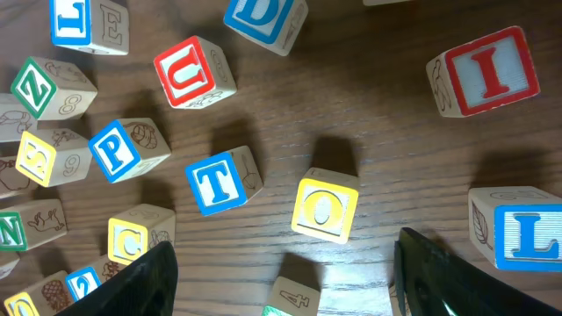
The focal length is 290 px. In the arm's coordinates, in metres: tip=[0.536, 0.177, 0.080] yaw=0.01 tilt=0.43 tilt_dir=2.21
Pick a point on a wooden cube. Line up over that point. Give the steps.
Wooden cube: at (480, 74)
Spot straight below the gripper: (305, 216)
Gap right in the image ≈ 0.074 m
Gap up in the image ≈ 0.068 m
Image right, in the arm's axes = (cos(yaw), sin(yaw)) = (cos(0.01), sin(0.01)) = (1.000, 0.010)
Image up, in the arm's axes = (-sin(yaw), cos(yaw)) = (-0.010, 1.000)
Move = gap right × image right + gap up × image up = 0.074 × (1.000, 0.010) + 0.068 × (-0.010, 1.000) = (0.073, 0.069) m
Target = tip + move = (0.536, 0.177) + (0.073, 0.069) = (0.609, 0.246) m
Distance to move = √(0.073² + 0.069²) = 0.100 m
Lined up before the move (within 0.02 m)? 0.100 ≥ 0.02, so no
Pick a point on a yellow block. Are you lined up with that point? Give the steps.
Yellow block: at (320, 193)
Spot straight below the gripper: (305, 216)
Gap right in the image ≈ 0.008 m
Gap up in the image ≈ 0.013 m
Image right, in the arm's axes = (cos(yaw), sin(yaw)) = (cos(0.01), sin(0.01)) = (1.000, 0.010)
Image up, in the arm's axes = (-sin(yaw), cos(yaw)) = (-0.010, 1.000)
Move = gap right × image right + gap up × image up = 0.008 × (1.000, 0.010) + 0.013 × (-0.010, 1.000) = (0.008, 0.013) m
Target = tip + move = (0.536, 0.177) + (0.008, 0.013) = (0.544, 0.190) m
Distance to move = √(0.008² + 0.013²) = 0.015 m
Lined up (within 0.02 m)? 0.015 < 0.02, so yes
